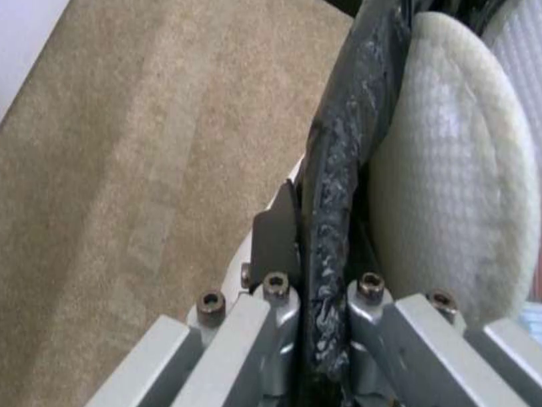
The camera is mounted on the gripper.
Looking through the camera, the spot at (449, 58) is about 124 mm away.
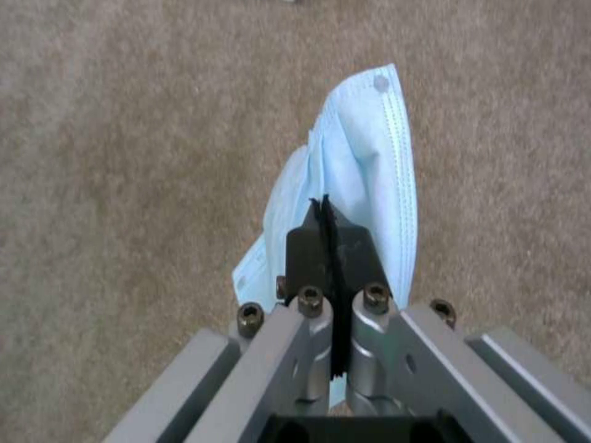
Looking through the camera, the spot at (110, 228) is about 285 mm away.
